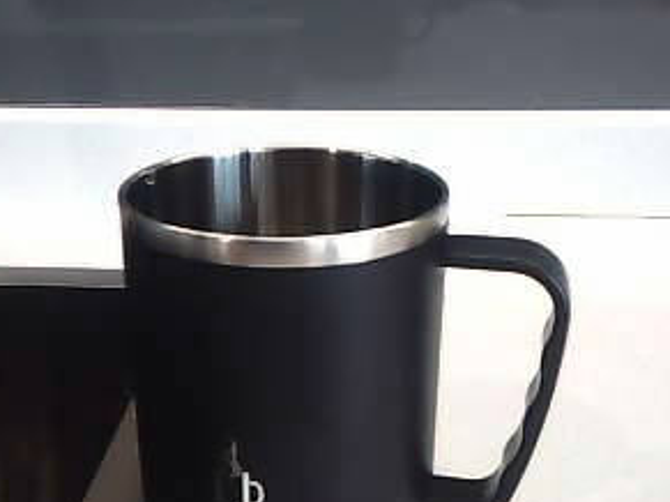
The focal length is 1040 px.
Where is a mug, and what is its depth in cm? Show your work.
Location: (279, 381)
Edges: (137, 396), (559, 368)
Apparent span = √((559 − 137)² + (396 − 368)²) = 423 px
Real span ≈ 10.4 cm
Distance from the camera = focal length × real span / apparent span = 1040 × 10.4 / 423 = 25.6 cm
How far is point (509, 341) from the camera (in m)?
0.44
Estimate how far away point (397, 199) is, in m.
0.28
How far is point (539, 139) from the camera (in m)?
0.58
